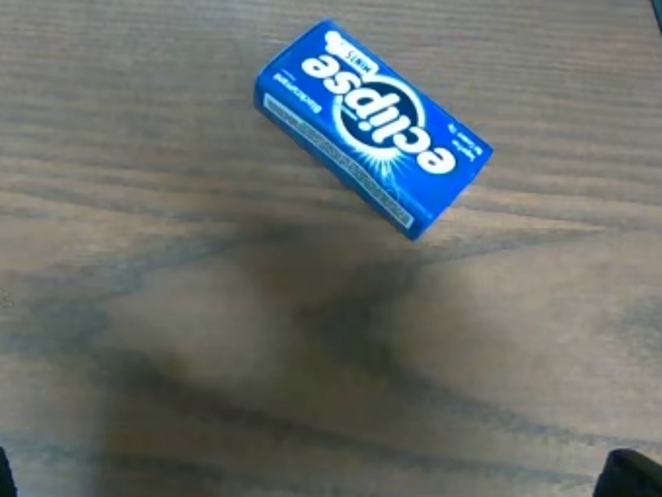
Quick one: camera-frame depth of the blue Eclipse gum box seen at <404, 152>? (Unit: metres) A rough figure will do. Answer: 0.21 metres
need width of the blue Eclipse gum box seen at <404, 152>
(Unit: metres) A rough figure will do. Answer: 0.04 metres
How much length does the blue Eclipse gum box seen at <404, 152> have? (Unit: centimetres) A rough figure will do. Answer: 8 centimetres
